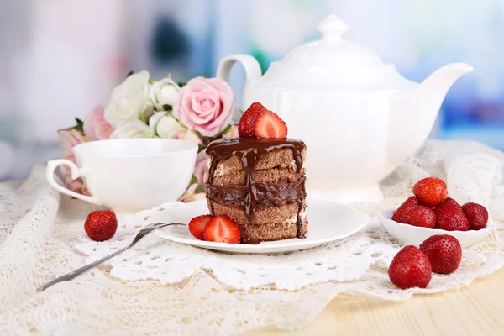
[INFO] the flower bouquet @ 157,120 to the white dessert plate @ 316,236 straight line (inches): 9.1
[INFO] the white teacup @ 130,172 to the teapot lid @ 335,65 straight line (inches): 8.1
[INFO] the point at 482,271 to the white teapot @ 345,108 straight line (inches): 8.8
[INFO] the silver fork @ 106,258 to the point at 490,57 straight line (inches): 27.8
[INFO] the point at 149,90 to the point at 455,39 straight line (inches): 18.6
